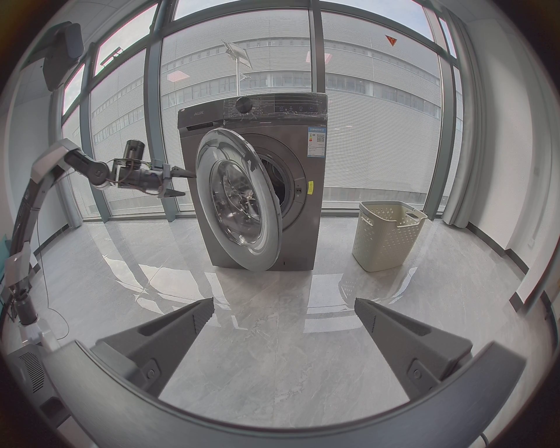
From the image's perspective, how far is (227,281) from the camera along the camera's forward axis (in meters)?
0.76

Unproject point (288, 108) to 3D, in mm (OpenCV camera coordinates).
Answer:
(24, -398, 444)

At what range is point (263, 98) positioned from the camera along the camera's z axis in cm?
43.4

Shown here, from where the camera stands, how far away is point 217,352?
44.1cm

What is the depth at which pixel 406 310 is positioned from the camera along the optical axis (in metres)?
0.54

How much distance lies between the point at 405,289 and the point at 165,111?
7.565ft

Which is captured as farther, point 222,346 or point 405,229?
point 405,229

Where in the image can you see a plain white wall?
(514, 174)

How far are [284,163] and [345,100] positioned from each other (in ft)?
3.28

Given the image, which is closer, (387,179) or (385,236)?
(385,236)

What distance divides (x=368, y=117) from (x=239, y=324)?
168.1cm

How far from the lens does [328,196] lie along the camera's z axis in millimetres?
1398

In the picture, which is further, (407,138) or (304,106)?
(407,138)

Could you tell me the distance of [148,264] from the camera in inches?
32.84

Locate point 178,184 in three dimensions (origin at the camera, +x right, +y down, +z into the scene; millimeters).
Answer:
(-1058, -406, 1365)

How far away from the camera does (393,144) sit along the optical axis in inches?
43.79

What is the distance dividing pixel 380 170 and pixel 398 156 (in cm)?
24.3

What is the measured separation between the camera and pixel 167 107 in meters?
0.99
